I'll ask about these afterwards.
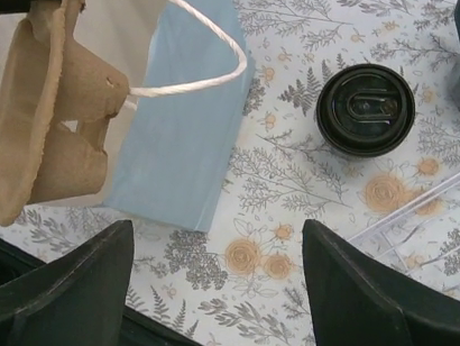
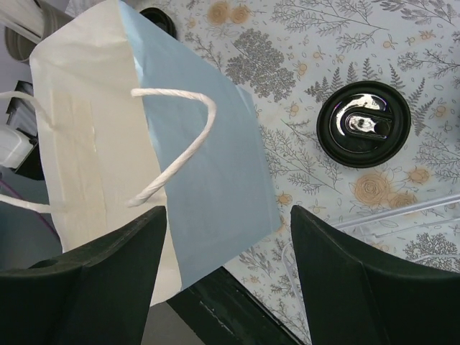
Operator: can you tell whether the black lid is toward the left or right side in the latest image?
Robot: right
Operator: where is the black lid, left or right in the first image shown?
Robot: right
